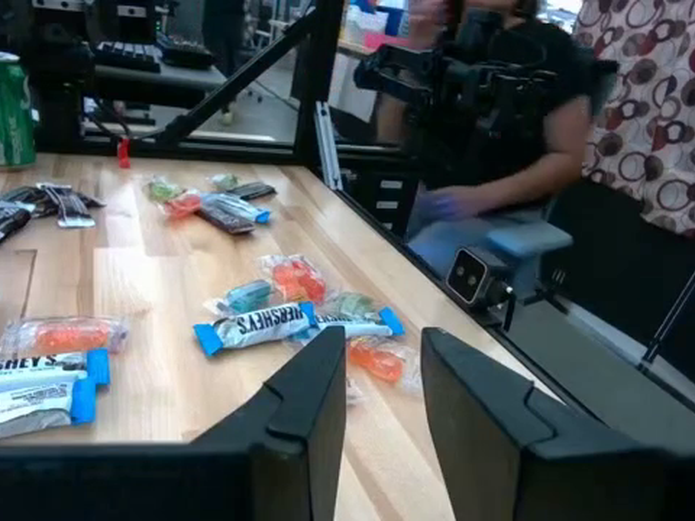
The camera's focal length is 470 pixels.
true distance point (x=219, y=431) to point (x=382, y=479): 23.2 centimetres.
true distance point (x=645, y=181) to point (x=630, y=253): 29.2 centimetres.
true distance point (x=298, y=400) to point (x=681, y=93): 191.3 centimetres.
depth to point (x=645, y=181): 165.9 centimetres.
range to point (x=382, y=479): 26.6 centimetres.
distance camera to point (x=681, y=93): 153.1 centimetres.
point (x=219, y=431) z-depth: 6.1 centimetres.
